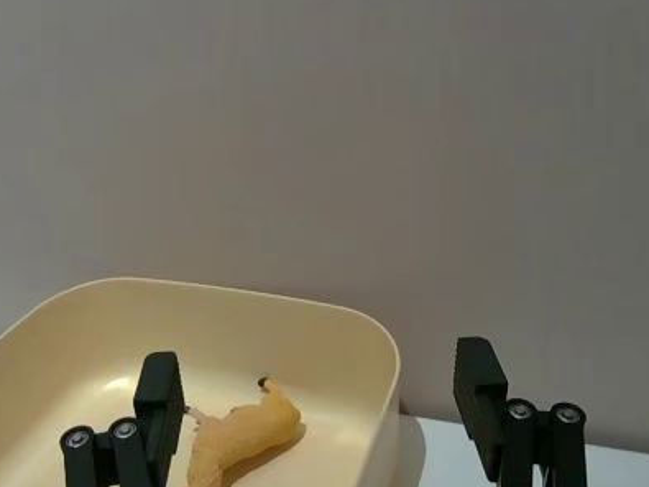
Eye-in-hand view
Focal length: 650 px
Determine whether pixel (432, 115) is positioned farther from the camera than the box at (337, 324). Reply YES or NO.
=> NO
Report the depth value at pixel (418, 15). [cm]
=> 28.6 centimetres
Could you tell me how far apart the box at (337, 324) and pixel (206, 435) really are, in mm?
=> 103 millimetres
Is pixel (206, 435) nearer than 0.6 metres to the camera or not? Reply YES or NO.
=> YES
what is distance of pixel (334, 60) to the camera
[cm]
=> 31.0 centimetres
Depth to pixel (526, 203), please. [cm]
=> 32.0 centimetres
